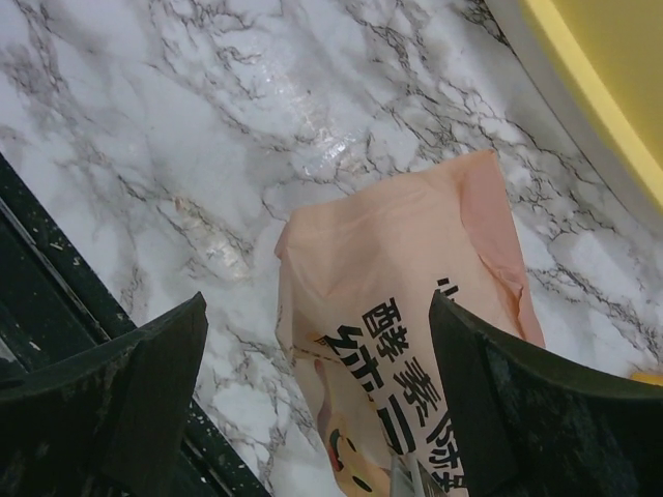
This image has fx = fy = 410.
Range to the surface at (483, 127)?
about 318 millimetres
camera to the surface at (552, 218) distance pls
about 320 millimetres
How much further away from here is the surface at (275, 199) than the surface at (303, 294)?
about 173 millimetres
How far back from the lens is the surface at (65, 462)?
about 68 millimetres
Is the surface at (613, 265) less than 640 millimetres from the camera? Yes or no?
yes
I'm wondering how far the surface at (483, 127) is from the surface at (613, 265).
about 151 millimetres
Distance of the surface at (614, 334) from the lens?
about 323 millimetres
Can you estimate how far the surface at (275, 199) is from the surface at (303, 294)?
about 186 millimetres
